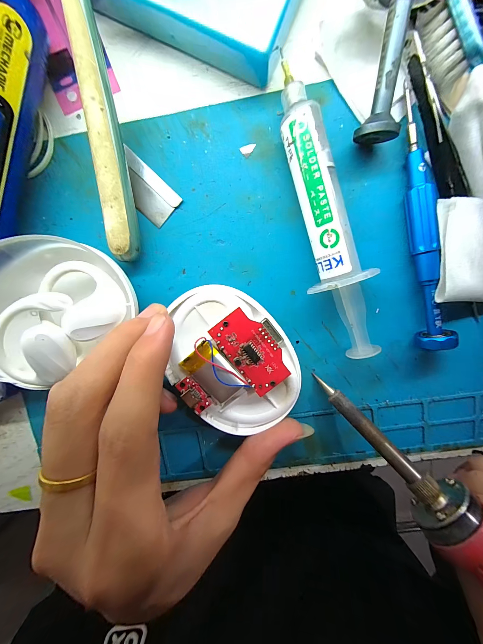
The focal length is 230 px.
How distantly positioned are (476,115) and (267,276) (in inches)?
4.02

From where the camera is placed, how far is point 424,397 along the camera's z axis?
0.131 meters

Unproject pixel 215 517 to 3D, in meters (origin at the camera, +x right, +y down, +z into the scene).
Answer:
(-0.013, 0.095, 0.114)

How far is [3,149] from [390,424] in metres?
0.229

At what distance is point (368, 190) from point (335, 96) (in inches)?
1.76

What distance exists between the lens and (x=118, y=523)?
0.255ft

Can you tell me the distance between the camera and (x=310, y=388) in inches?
5.26

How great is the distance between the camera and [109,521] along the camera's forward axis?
0.254 feet

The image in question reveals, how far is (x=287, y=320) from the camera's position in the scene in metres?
0.128

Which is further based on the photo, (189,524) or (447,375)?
(447,375)

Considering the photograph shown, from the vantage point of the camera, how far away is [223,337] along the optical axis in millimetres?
114

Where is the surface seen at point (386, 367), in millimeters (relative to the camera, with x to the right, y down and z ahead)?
(80, 25, 130)

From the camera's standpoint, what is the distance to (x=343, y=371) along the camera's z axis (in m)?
0.131

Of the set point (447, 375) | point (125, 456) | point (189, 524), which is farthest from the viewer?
point (447, 375)

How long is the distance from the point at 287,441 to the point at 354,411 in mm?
37

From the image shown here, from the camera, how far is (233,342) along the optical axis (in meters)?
0.115

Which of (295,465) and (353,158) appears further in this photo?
(295,465)

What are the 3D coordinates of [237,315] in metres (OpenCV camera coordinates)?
(-0.002, -0.003, 0.113)

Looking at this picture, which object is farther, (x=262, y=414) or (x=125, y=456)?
(x=262, y=414)

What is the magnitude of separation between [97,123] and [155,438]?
0.130m

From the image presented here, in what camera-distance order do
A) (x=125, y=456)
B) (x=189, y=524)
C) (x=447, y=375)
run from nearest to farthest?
(x=125, y=456) → (x=189, y=524) → (x=447, y=375)

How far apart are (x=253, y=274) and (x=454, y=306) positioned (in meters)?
0.106

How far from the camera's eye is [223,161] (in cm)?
11.6
